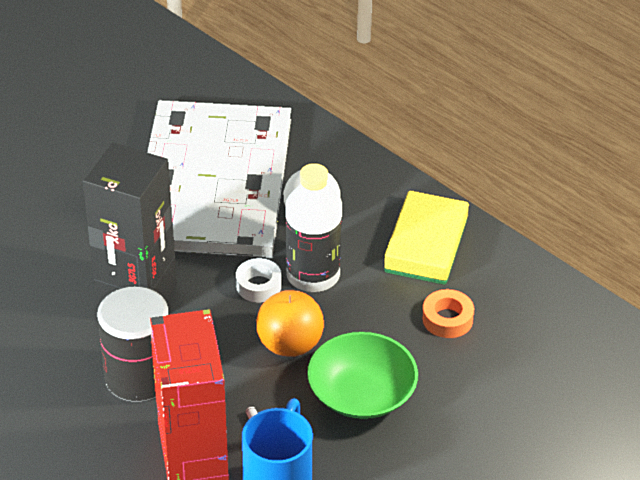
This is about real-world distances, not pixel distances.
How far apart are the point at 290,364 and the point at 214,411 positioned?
221 mm

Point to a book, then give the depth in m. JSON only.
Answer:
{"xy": [223, 174], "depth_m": 2.193}

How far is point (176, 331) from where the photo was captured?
5.942 feet

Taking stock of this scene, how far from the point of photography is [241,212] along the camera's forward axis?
2147 millimetres

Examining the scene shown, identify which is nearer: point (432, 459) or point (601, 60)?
point (432, 459)

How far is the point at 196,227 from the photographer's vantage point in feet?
6.983

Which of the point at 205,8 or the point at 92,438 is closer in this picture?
the point at 92,438

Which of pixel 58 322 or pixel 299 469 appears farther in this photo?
pixel 58 322

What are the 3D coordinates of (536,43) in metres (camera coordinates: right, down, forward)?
(0.439, -0.399, 3.689)

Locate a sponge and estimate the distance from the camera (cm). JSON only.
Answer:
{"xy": [426, 237], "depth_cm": 210.6}

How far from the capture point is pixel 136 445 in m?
1.923

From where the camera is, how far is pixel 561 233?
3.303 metres

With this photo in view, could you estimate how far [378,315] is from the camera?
2058 millimetres

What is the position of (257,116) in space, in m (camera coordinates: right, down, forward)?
(-0.078, -0.154, 2.268)

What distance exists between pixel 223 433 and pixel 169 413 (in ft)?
0.222

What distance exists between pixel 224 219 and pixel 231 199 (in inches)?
1.37

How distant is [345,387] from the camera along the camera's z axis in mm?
1977

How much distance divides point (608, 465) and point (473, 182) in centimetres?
152.5

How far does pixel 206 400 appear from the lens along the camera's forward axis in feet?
5.856
